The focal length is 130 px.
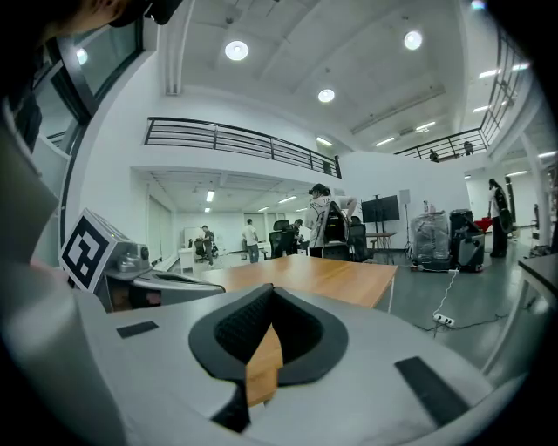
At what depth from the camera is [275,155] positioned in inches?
118.33

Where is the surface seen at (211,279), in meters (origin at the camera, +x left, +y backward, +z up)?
(0.418, -0.760, -0.366)

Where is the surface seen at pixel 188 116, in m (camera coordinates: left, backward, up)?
(1.865, -2.046, 2.251)

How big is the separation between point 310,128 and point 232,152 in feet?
10.064

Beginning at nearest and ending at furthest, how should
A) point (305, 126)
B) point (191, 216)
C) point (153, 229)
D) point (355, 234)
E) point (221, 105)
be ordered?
point (355, 234) → point (221, 105) → point (153, 229) → point (305, 126) → point (191, 216)

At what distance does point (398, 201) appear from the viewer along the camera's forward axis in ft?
8.592

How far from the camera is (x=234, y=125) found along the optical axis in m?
2.578

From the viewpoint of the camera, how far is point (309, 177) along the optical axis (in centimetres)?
333.3

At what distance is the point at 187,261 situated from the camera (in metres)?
3.933

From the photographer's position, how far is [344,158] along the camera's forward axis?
385.0 centimetres

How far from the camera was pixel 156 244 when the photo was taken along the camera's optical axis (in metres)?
3.311

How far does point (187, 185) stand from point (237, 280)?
338.0 cm

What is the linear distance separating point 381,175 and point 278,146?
2.872 metres

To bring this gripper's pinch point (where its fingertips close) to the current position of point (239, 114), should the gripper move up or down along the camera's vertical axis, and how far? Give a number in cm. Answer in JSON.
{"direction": "up", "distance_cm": 268.0}

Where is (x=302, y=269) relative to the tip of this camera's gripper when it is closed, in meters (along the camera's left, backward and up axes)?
(-0.178, -0.750, -0.268)

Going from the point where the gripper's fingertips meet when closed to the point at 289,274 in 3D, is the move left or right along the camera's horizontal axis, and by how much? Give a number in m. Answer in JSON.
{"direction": "right", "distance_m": 0.083}

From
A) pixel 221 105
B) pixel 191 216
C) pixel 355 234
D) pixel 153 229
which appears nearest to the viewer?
pixel 355 234

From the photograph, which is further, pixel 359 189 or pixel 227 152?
pixel 359 189

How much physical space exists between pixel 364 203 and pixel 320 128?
9.561 ft

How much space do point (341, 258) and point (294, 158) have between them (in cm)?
294.1

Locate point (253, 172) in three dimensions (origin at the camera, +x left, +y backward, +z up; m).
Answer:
(0.474, -2.558, 1.014)

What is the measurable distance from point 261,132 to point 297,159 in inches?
46.68

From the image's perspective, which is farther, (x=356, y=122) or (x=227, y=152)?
(x=356, y=122)

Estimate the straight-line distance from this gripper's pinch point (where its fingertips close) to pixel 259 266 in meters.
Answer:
0.963

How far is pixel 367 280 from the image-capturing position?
0.539 meters

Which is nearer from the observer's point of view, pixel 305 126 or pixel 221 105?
pixel 221 105

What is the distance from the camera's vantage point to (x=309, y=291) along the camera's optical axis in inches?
21.44
